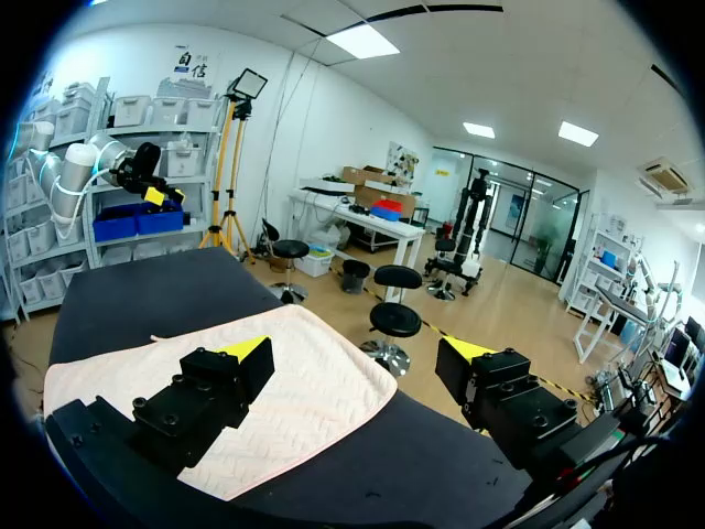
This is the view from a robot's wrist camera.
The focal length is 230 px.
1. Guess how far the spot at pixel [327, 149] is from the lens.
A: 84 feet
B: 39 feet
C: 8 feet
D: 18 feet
C
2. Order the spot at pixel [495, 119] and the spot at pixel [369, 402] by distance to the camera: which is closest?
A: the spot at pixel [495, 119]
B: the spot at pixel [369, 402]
B
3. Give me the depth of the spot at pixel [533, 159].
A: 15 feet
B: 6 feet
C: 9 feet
C
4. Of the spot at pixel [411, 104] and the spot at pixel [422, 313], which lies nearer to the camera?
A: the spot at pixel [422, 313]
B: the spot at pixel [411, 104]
A
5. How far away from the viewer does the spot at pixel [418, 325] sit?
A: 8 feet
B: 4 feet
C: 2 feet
B
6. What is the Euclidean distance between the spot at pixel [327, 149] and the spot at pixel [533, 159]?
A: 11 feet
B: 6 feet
A
